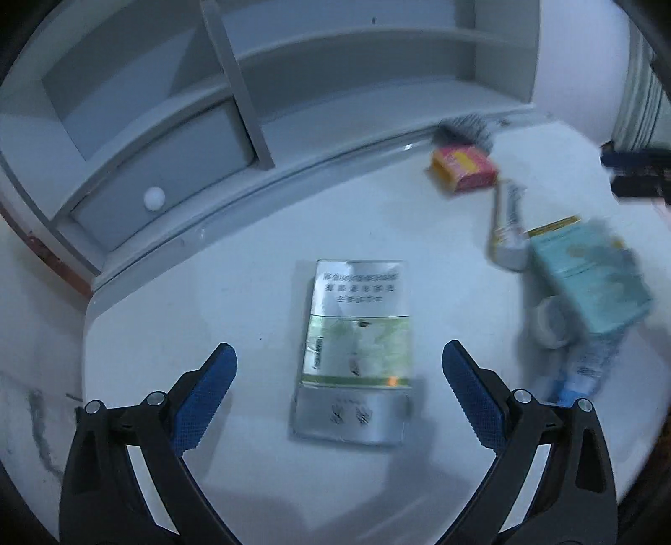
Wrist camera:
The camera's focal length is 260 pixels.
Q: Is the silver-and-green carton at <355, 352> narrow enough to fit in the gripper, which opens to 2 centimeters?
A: no
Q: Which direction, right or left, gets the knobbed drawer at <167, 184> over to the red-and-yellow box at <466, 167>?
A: right
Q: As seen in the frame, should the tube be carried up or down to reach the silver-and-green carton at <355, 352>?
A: down
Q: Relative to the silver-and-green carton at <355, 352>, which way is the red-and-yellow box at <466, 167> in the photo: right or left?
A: right
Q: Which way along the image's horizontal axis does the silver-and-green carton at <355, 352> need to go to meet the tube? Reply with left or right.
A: right
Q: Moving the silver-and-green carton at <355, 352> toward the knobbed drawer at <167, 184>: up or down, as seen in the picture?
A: up
